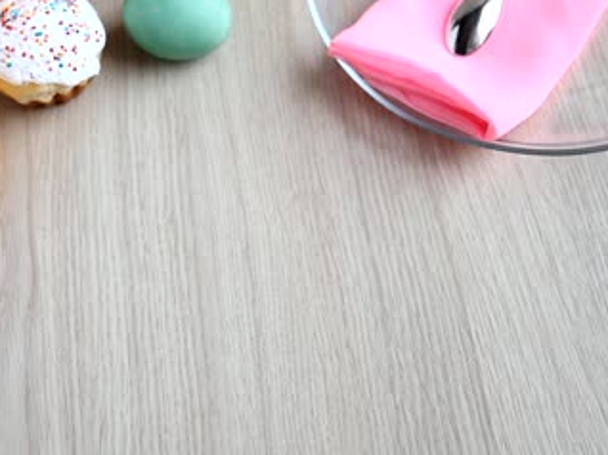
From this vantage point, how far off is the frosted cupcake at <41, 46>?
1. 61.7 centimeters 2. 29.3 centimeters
1

